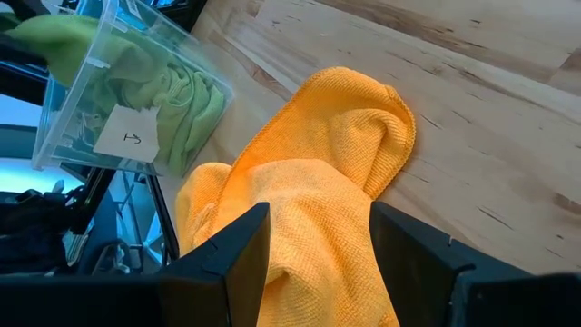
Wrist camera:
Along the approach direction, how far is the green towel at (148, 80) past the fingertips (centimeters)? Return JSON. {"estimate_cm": 22.0}
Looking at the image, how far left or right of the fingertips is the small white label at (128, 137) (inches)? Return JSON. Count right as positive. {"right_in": -7.6}
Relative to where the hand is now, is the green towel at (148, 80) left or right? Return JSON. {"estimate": "left"}
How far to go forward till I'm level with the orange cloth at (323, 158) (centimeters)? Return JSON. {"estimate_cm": 12.5}
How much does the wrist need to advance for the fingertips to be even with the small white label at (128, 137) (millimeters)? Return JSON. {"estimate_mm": 212}
